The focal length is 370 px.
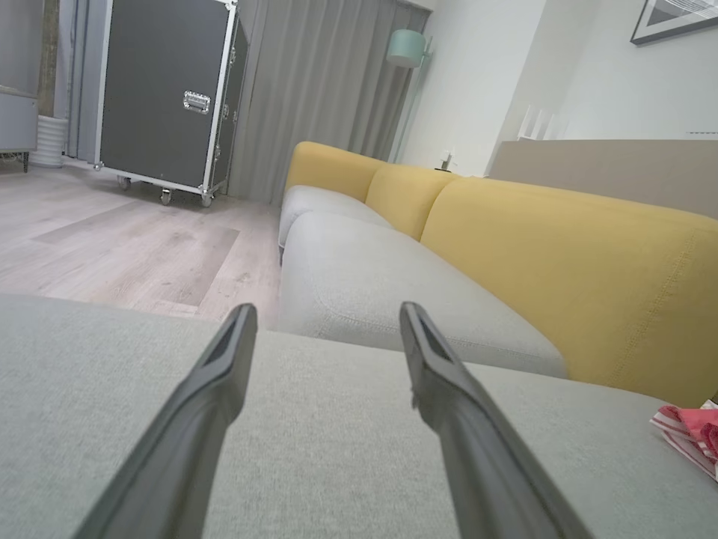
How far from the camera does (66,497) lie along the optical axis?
0.558ft

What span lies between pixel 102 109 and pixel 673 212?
2740mm

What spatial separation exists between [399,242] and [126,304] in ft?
3.071

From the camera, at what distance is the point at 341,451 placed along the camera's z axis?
0.857 feet

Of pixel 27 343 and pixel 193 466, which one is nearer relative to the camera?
pixel 193 466

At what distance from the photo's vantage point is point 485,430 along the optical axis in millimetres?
66

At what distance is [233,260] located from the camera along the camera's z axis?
172.5cm

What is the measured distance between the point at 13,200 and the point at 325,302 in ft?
6.412

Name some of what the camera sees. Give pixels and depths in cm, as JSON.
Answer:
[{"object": "yellow backrest", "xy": [594, 278], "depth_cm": 82.5}]

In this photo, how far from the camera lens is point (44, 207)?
5.482ft

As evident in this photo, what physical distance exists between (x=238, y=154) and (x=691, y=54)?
3.129 m

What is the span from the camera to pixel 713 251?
2.263 feet

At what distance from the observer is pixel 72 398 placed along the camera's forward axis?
0.233 metres

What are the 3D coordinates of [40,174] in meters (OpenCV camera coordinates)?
(-2.139, -0.650, 2.238)

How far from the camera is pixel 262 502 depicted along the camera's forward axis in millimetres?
204

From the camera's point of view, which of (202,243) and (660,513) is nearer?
(660,513)

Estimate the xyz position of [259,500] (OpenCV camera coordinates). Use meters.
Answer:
(-0.059, 0.137, 0.205)

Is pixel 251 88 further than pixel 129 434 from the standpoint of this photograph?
Yes
